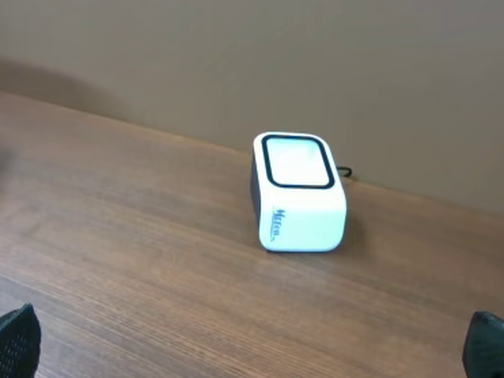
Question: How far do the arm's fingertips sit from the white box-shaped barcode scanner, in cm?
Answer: It's 35.5 cm.

